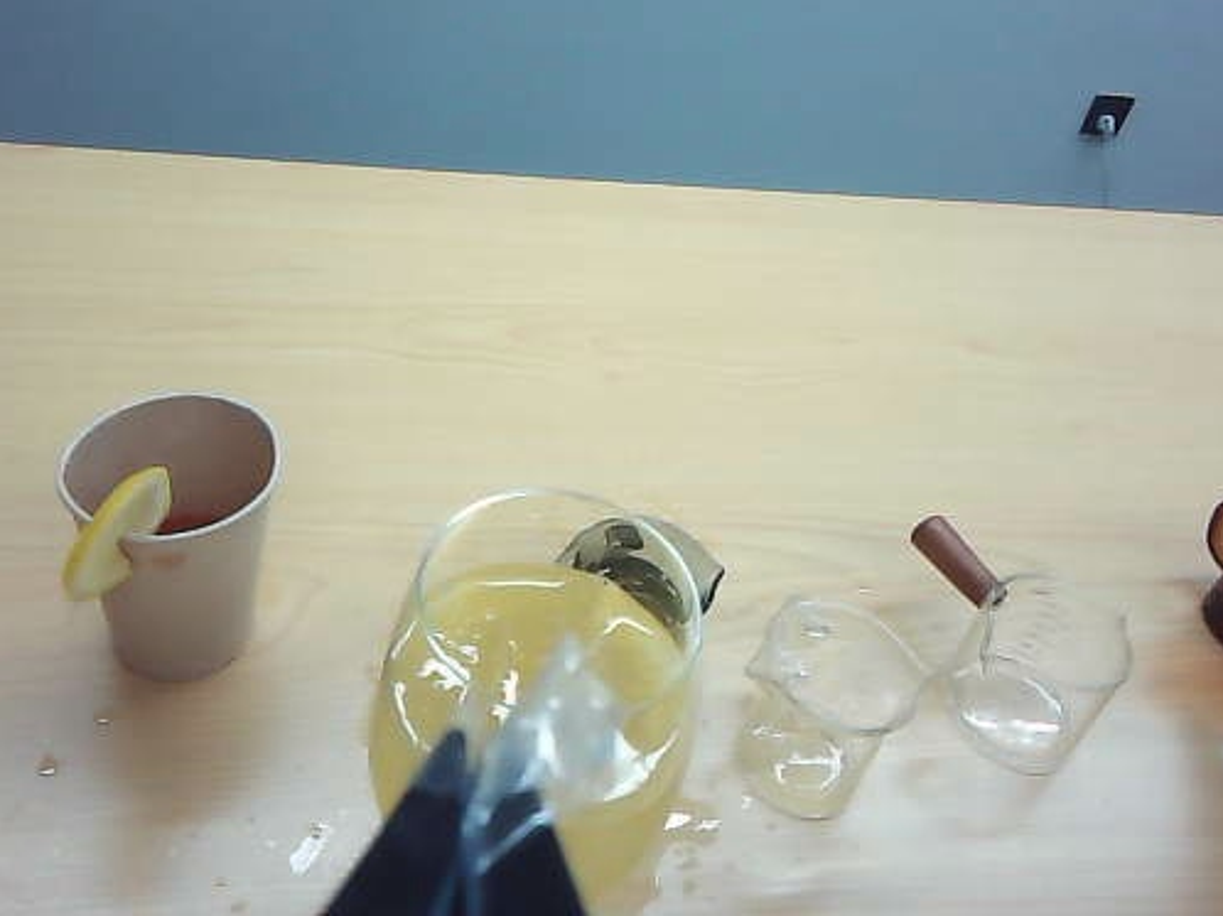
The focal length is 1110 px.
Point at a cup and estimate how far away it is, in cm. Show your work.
Pixel: (180, 620)
Endpoints: (146, 401), (235, 656)
Apparent span = sqrt((235 - 146)^2 + (656 - 401)^2) = 270 px
Real span ≈ 10.7 cm
Depth = focal length * real span / apparent span = 1110 * 10.7 / 270 = 44.0 cm
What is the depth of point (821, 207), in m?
0.860
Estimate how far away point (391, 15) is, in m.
1.835
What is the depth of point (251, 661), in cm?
45.2
